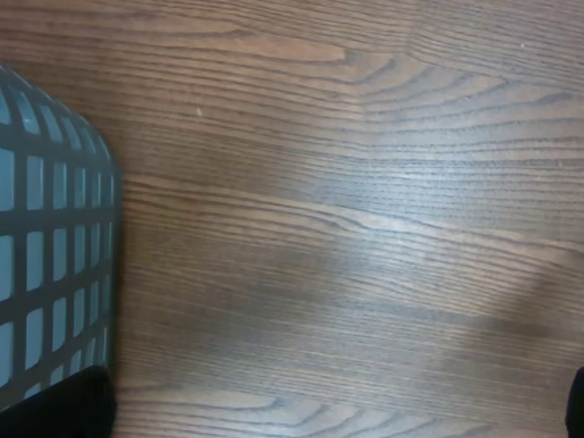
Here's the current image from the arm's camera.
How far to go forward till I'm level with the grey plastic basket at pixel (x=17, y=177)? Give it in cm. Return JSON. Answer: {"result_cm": 10.1}
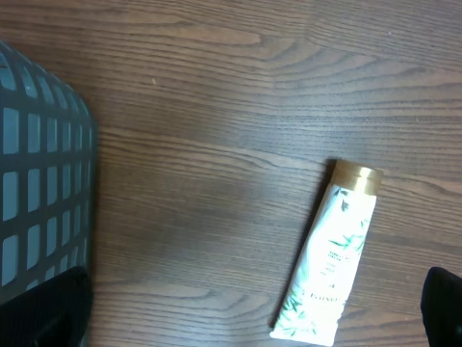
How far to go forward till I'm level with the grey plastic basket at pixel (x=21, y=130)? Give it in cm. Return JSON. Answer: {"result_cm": 10.0}
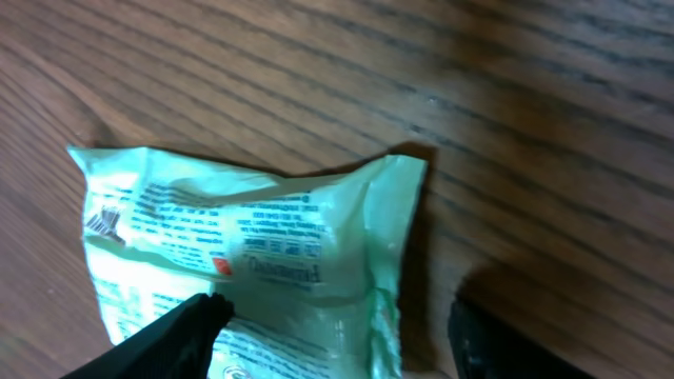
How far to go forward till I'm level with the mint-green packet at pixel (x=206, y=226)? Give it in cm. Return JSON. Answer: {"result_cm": 0.9}
